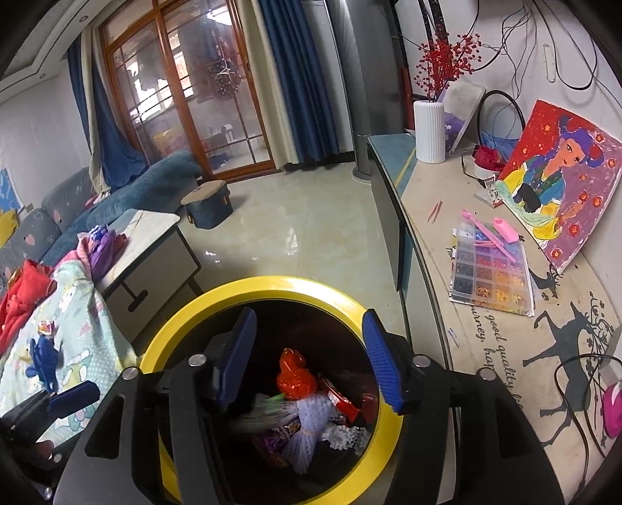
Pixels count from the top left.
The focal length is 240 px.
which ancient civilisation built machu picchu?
the inca
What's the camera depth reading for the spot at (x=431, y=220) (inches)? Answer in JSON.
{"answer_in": 16.8}
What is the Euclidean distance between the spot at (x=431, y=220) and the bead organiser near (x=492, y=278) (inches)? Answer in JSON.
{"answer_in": 7.5}
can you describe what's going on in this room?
a gripper with blue-tipped jaws is held over a dark bin with a yellow rim that has some wrappers and other rubbish in it. to the right is a long counter with a colourful painting, a white vase of red berries and a clear case with compartments. a blue sofa, a white table and a wood-framed glass door with blue curtains are on the left and at the back.
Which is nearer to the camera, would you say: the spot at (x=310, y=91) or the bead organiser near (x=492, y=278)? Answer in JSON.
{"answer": "bead organiser near (x=492, y=278)"}
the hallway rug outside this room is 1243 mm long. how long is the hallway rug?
1243 mm
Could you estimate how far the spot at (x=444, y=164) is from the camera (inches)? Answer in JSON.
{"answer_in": 24.1}
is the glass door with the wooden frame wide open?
no, the glass door looks closed.
